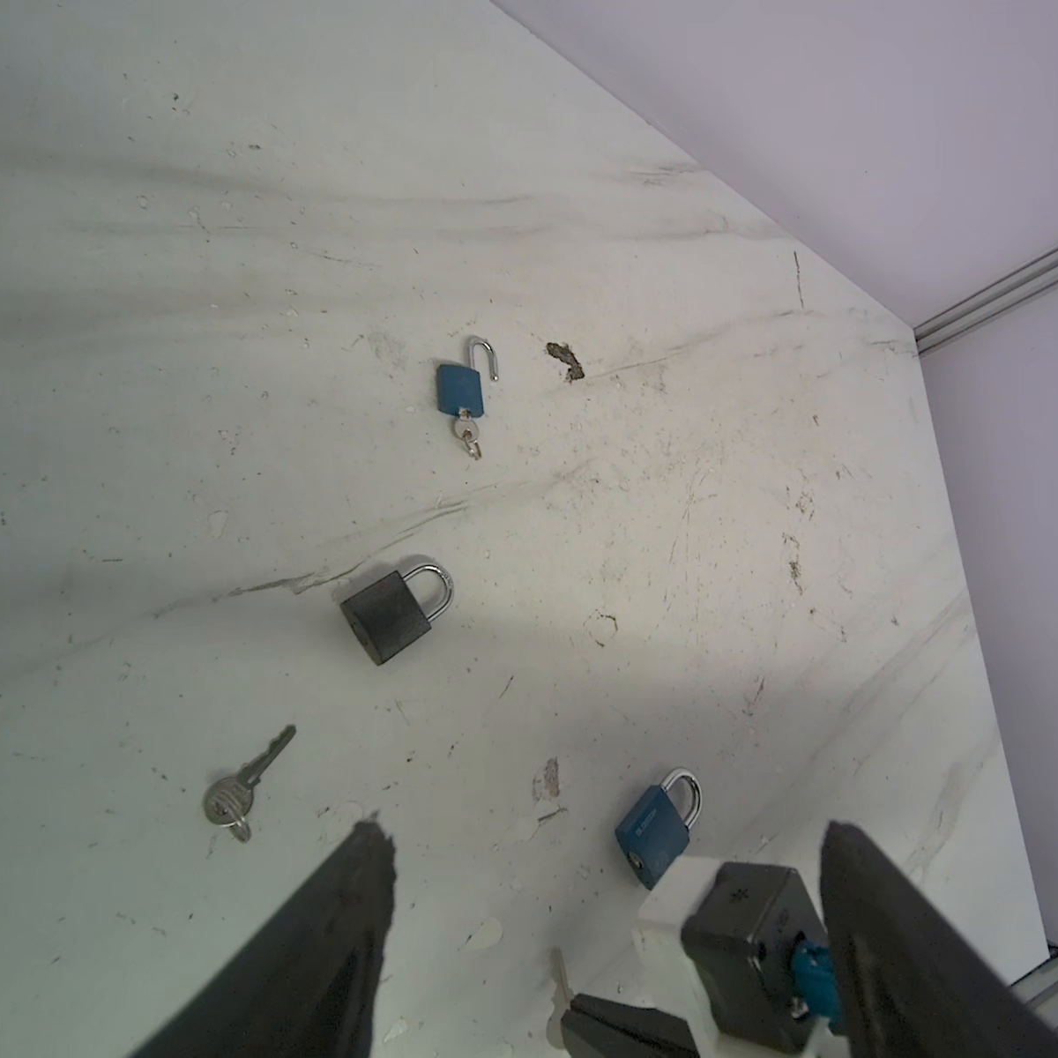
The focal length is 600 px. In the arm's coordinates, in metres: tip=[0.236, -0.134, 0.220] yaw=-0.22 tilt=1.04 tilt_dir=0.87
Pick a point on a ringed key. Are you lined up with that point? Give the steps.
Ringed key: pixel (231, 800)
Where the gripper would land, going straight down: (294, 825)
Offset right in the picture: about -0.025 m
Offset up in the picture: about 0.009 m
Picture right, in the arm's axes = (cos(yaw), sin(yaw)) = (cos(-0.22), sin(-0.22)) = (0.976, -0.218)
Picture up, in the arm's axes = (-sin(yaw), cos(yaw)) = (0.218, 0.976)
Move = offset right * picture right + offset up * picture up = -0.025 * (0.976, -0.218) + 0.009 * (0.218, 0.976) = (-0.022, 0.014) m
Target = tip + move = (0.236, -0.134) + (-0.022, 0.014) = (0.214, -0.120) m
Length of the move = sqrt((-0.022)^2 + 0.014^2) = 0.026 m
Lined up (within 0.02 m)? 0.026 >= 0.02, so no
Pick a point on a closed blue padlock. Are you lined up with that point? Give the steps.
Closed blue padlock: pixel (654, 830)
Where the gripper would land, going straight down: (294, 825)
Offset right in the picture: about 0.180 m
Offset up in the picture: about -0.008 m
Picture right, in the arm's axes = (cos(yaw), sin(yaw)) = (cos(-0.22), sin(-0.22)) = (0.976, -0.218)
Picture up, in the arm's axes = (-sin(yaw), cos(yaw)) = (0.218, 0.976)
Move = offset right * picture right + offset up * picture up = 0.180 * (0.976, -0.218) + (-0.008) * (0.218, 0.976) = (0.174, -0.047) m
Target = tip + move = (0.236, -0.134) + (0.174, -0.047) = (0.410, -0.181) m
Length of the move = sqrt(0.174^2 + (-0.047)^2) = 0.180 m
Lined up (within 0.02 m)? 0.180 >= 0.02, so no
